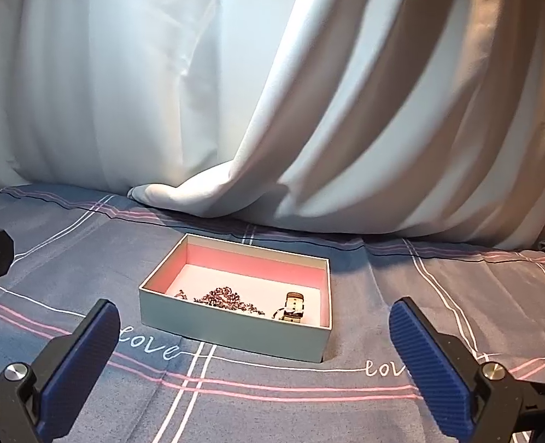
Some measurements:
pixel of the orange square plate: not in the image
box (x, y): 237,330
dist the spot at 48,196 to the spot at 269,225: 487 millimetres
sensor-to-spot at 285,194 distance: 534 millimetres
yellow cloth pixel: no yellow cloth in this image
